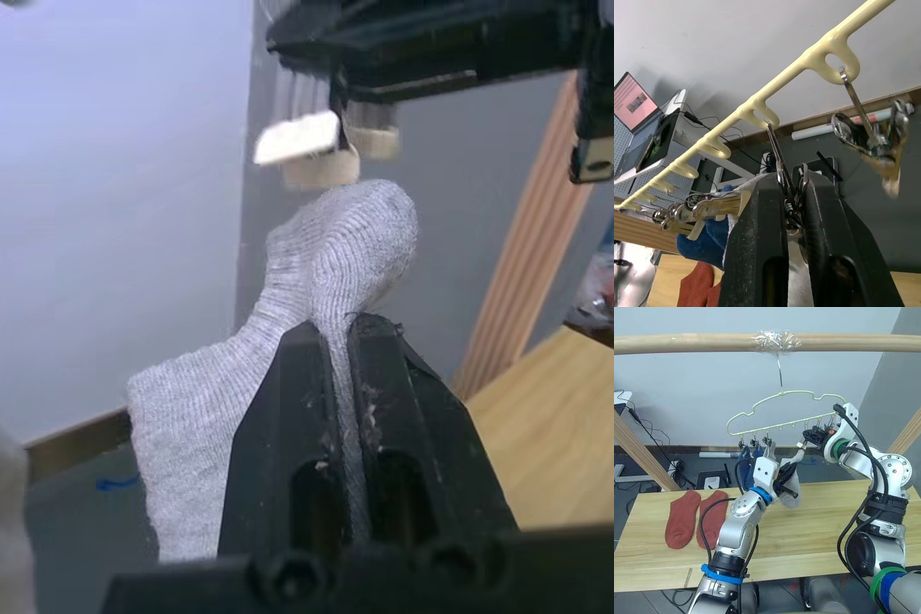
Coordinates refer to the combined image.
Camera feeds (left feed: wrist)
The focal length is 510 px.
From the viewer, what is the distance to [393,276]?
0.368ft

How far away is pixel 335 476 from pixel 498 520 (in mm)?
20

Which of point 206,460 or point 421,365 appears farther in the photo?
point 206,460

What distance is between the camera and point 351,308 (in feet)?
0.335

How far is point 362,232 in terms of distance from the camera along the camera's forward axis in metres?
0.110

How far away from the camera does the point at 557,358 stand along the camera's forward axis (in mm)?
514

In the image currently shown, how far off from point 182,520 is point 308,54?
0.381 feet

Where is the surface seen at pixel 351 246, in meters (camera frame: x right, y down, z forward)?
(0.009, -0.013, 0.109)

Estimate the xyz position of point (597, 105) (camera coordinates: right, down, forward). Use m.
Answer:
(0.068, -0.047, 0.117)

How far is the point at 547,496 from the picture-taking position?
37.3 centimetres

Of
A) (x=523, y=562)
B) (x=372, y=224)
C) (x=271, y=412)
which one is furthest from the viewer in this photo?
(x=372, y=224)

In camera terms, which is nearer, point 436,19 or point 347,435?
point 347,435

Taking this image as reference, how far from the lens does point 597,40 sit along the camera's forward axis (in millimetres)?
102

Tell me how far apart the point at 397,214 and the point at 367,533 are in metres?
0.068

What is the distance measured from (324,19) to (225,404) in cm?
9.4

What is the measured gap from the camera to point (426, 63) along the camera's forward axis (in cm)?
12.2

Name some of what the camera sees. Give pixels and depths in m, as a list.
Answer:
- grey sock (313, 275): 0.113 m

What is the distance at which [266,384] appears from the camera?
0.082 metres
